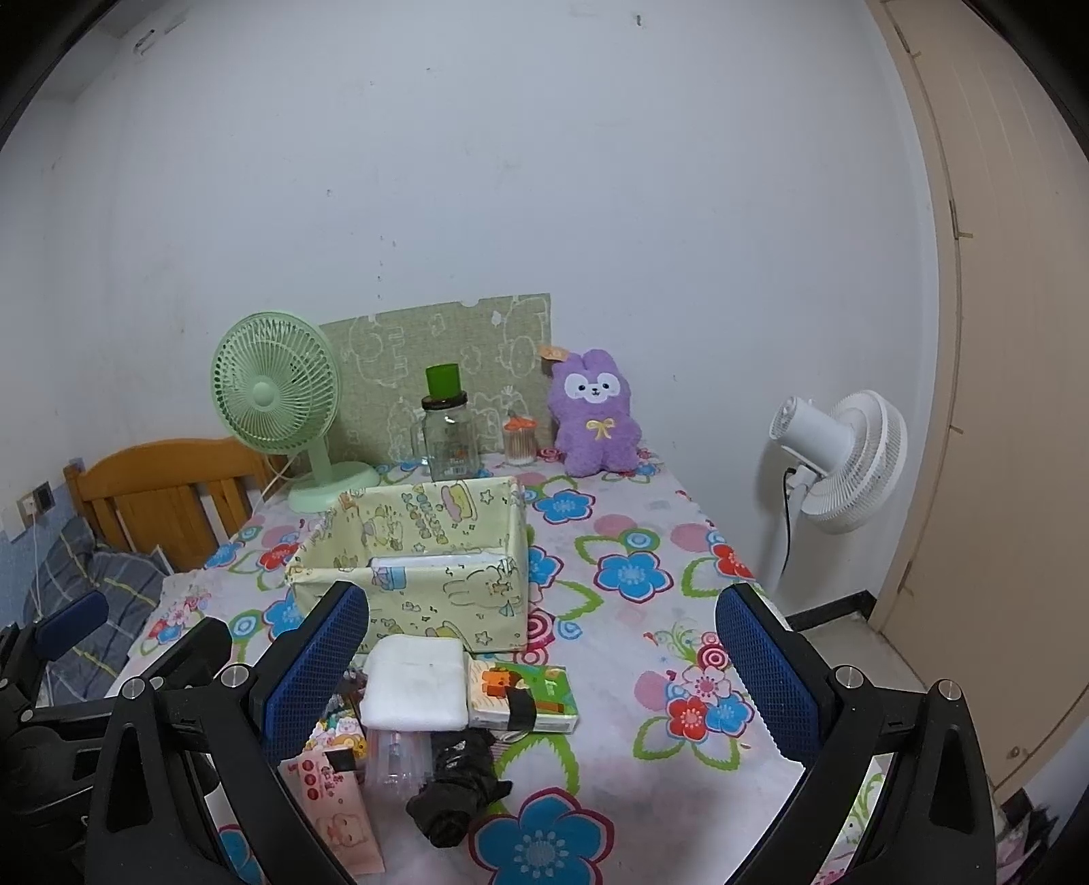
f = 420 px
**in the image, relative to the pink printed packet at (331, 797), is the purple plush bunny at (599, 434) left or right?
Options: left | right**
right

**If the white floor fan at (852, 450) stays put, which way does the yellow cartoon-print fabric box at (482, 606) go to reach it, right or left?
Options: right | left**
right

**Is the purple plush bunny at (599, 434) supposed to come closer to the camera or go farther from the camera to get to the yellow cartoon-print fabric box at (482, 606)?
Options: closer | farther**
closer

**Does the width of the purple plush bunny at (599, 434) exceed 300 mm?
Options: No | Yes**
No

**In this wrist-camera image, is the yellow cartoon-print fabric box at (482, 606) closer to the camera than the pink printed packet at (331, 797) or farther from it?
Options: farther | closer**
farther

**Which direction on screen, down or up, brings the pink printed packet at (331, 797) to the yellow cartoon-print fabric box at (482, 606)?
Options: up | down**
up

